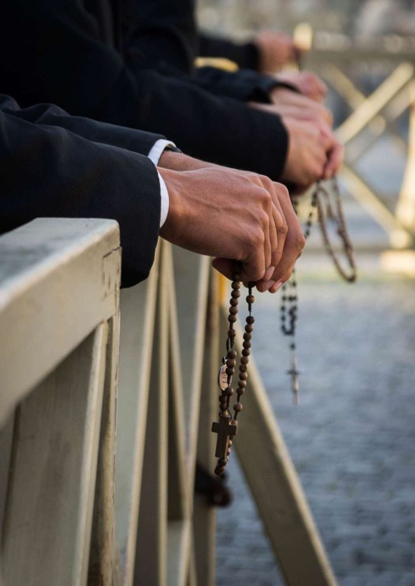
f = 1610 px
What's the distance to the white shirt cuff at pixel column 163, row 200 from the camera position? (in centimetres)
146.9 centimetres

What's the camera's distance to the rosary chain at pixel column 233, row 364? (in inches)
61.8 inches

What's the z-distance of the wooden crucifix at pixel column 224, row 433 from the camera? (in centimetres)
158.3 centimetres

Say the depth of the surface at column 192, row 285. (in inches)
86.7 inches

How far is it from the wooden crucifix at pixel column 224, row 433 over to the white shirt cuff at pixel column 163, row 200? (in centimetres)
25.6 centimetres

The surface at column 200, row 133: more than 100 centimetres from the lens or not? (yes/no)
yes

